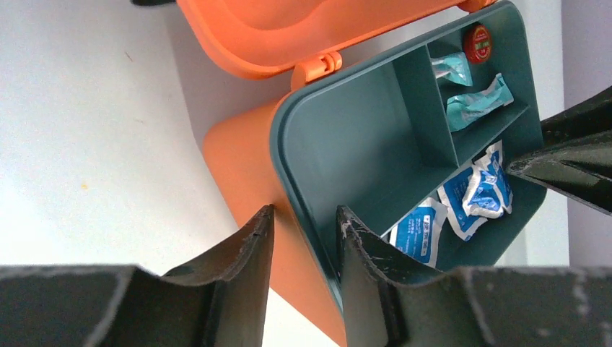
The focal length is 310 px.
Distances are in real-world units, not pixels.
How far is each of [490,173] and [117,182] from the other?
25.9 centimetres

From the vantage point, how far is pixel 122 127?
0.198 meters

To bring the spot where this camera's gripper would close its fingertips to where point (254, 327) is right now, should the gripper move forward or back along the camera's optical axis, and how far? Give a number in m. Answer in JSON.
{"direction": "back", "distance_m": 0.062}

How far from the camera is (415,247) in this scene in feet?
0.640

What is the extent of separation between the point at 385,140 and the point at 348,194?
48 millimetres

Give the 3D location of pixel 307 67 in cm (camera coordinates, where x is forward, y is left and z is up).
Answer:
(12.4, 0.0, 4.2)

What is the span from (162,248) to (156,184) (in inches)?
1.74

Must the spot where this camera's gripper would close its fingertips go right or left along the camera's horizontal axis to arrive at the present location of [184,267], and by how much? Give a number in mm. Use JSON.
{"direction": "left", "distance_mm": 29}

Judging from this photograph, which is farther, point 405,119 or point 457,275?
point 405,119

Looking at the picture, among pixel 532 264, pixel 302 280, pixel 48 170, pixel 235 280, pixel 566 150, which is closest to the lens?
pixel 235 280

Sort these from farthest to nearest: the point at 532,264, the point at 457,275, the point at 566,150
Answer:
the point at 532,264 > the point at 566,150 > the point at 457,275

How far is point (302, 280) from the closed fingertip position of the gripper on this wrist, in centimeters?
3.3

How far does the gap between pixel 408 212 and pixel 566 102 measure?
2.168 ft

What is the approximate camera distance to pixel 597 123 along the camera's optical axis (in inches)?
9.25

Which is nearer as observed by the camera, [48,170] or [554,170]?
[48,170]

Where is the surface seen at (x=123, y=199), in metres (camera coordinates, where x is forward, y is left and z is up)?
(0.200, 0.119, -0.017)

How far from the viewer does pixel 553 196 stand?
1.903 ft

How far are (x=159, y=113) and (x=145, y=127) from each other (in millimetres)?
13

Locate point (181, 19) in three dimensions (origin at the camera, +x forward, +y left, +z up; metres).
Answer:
(0.214, 0.088, 0.107)

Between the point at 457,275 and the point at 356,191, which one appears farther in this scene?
the point at 356,191

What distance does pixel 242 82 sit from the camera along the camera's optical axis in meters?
0.240

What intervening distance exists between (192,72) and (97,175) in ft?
0.302

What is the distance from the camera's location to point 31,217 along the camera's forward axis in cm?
17.5

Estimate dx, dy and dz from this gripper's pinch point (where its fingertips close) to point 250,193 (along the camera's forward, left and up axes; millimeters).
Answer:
(12, 28, 9)

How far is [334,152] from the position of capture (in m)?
0.185

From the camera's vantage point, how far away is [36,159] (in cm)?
17.5

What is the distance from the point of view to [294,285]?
0.163 meters
